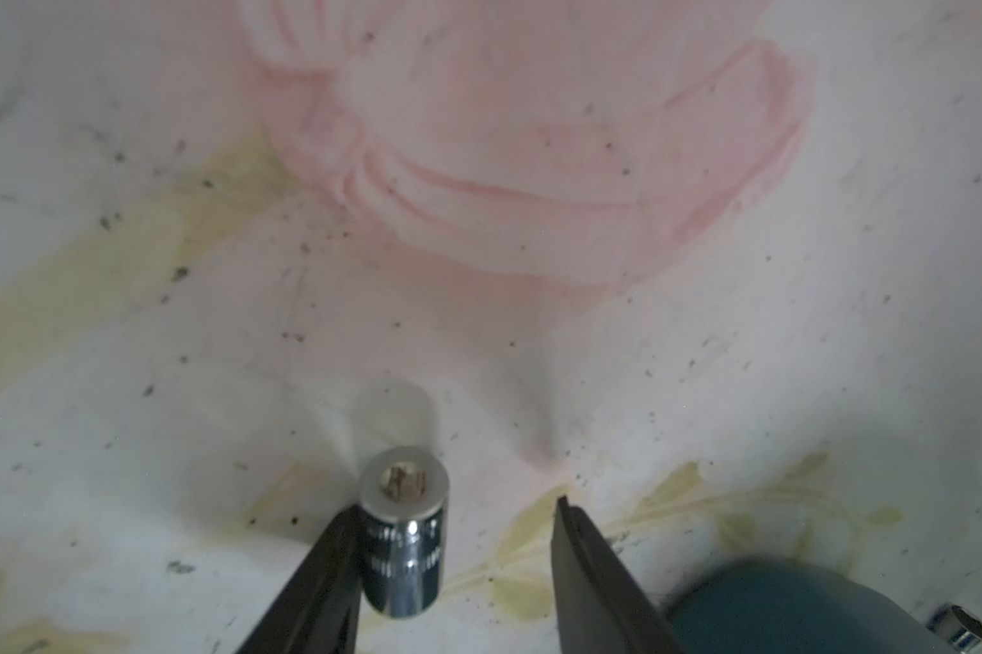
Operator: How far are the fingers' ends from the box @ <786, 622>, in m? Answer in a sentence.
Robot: The distance separating the box @ <786, 622> from the fingertips is 0.11 meters.
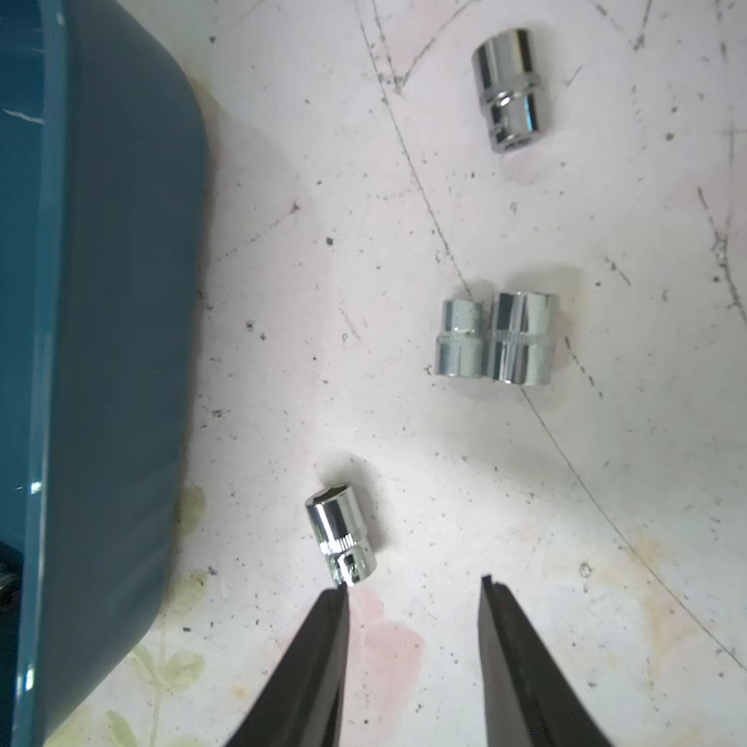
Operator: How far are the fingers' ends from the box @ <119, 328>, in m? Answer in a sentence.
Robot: The distance separating the box @ <119, 328> from the fingertips is 0.10 meters.
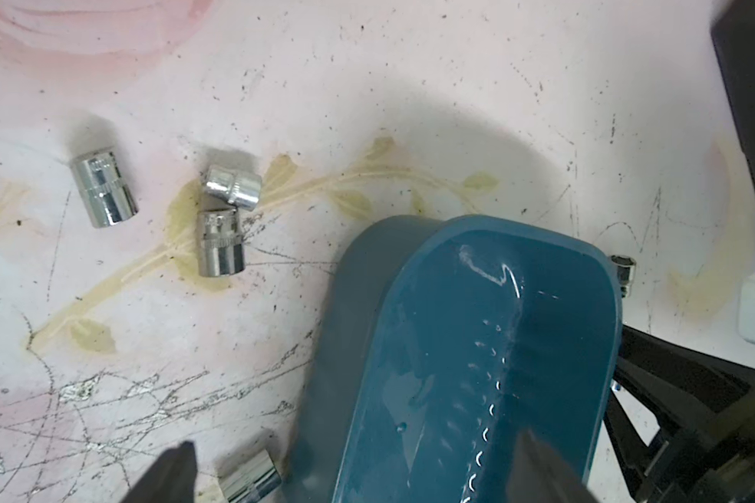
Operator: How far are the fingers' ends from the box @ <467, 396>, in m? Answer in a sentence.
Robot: The distance separating the box @ <467, 396> from the fingertips is 0.25 meters.
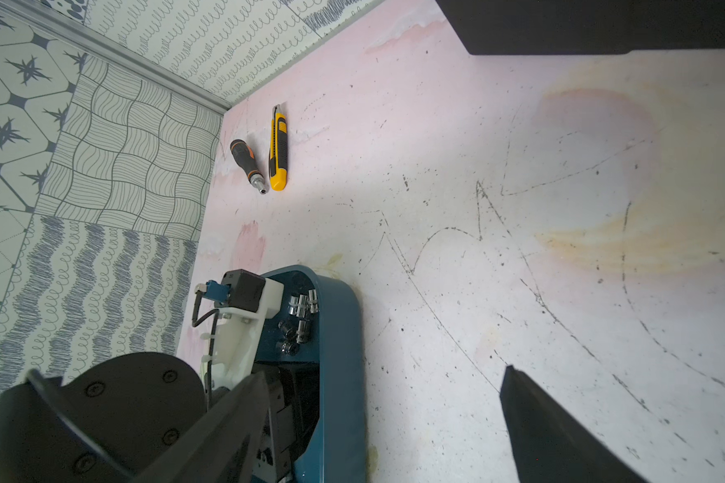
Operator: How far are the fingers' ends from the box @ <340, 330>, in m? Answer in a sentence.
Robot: The distance separating the box @ <340, 330> from the fingertips is 0.17 meters.
